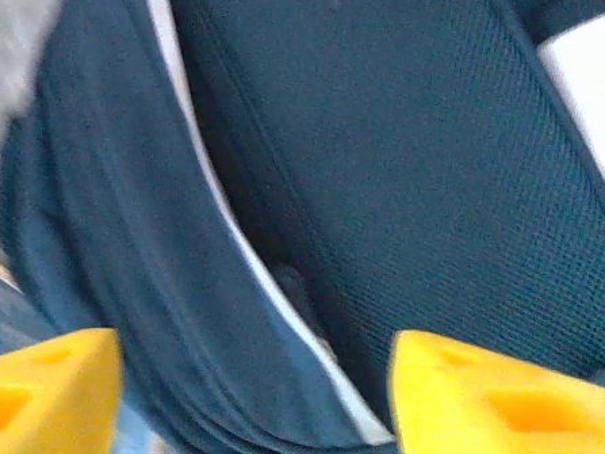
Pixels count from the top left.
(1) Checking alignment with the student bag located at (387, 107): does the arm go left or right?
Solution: right
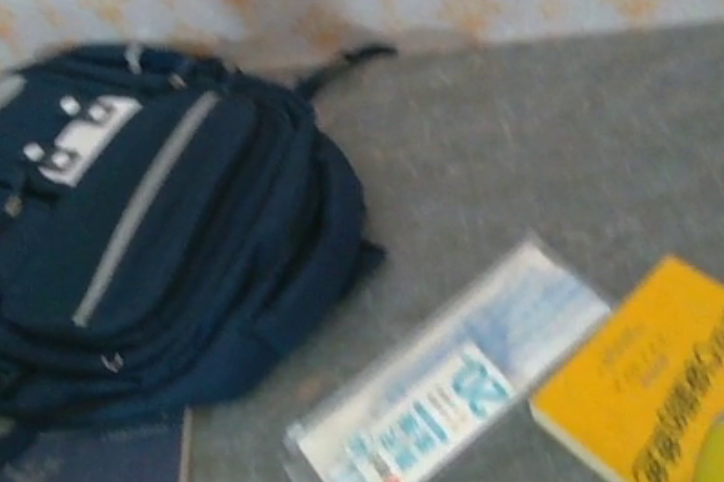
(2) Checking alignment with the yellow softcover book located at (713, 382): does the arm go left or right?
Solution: right
